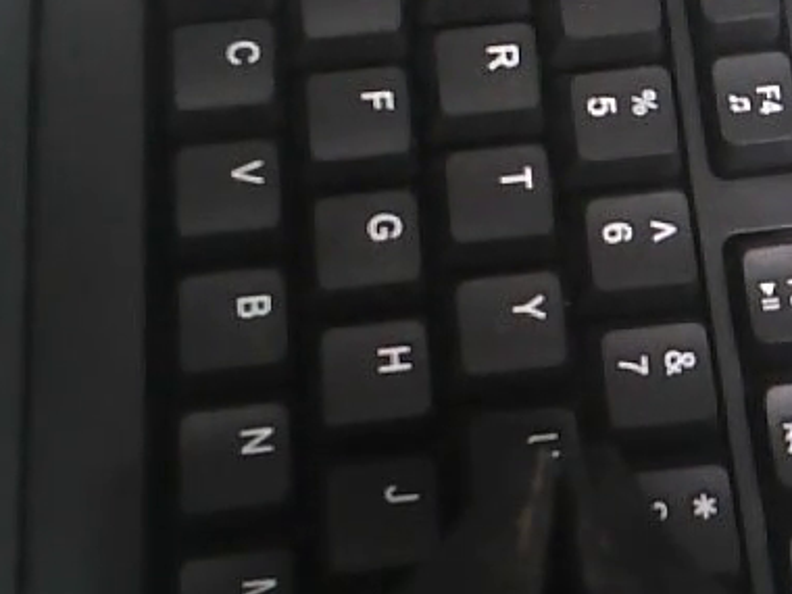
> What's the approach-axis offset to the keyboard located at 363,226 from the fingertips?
approx. 37 millimetres
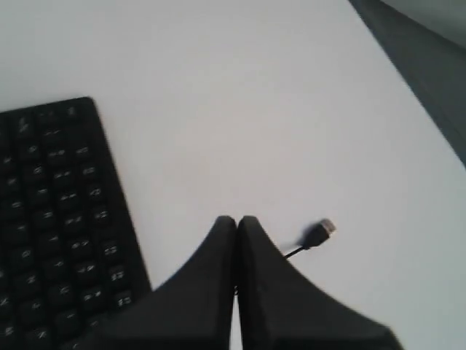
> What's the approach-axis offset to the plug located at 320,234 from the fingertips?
approx. 182 millimetres
